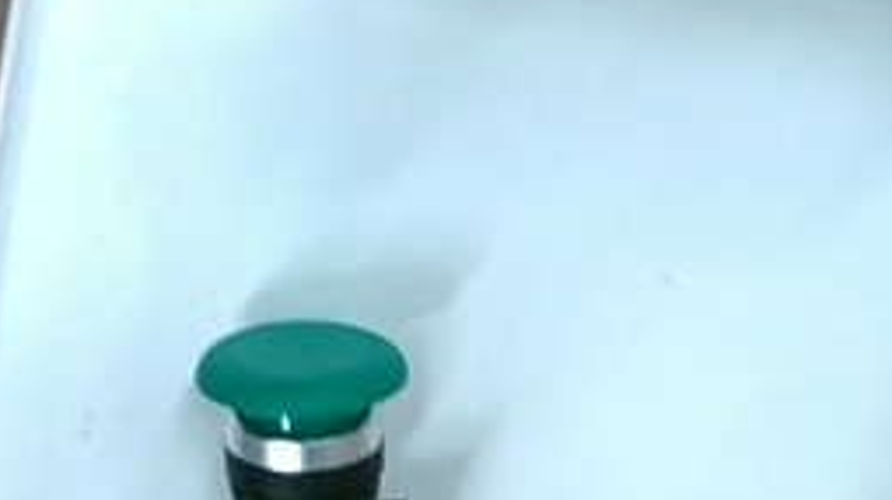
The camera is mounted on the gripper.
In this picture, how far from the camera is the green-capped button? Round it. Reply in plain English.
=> It's roughly 10 inches from the lens.
